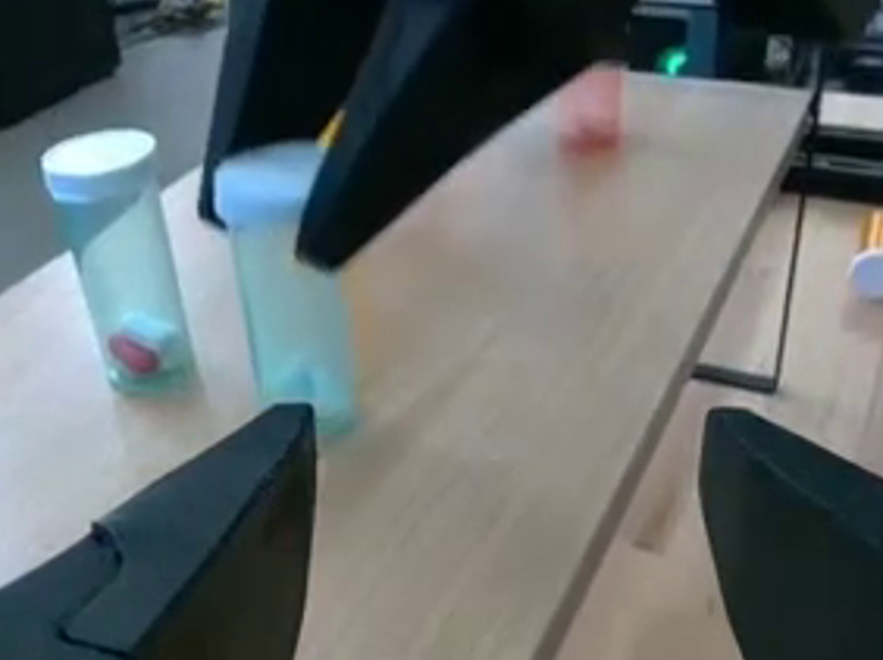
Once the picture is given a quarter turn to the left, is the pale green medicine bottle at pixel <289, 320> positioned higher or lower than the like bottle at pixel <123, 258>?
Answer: Higher.
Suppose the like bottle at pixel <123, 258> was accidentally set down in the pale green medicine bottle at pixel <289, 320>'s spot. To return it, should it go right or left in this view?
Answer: Left.
